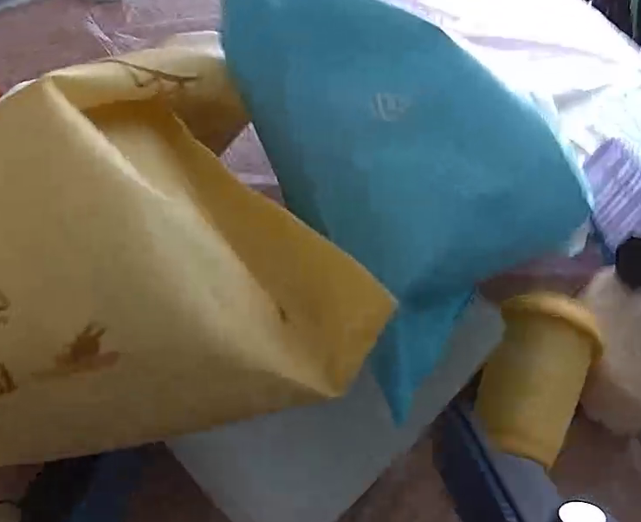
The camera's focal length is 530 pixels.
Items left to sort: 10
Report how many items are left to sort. 10 items
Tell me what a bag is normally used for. It is used to hold and carry things.
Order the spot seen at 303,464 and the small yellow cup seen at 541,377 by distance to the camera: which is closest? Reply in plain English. The spot seen at 303,464, I think.
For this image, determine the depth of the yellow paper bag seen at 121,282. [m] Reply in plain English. The yellow paper bag seen at 121,282 sits about 0.064 m away.
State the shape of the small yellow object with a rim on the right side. Roughly cylindrical
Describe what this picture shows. A large yellow bag and a teal packet lie in front of a cluttered surface, with a small yellow cylindrical object, a purple ridged item and other things to the right.
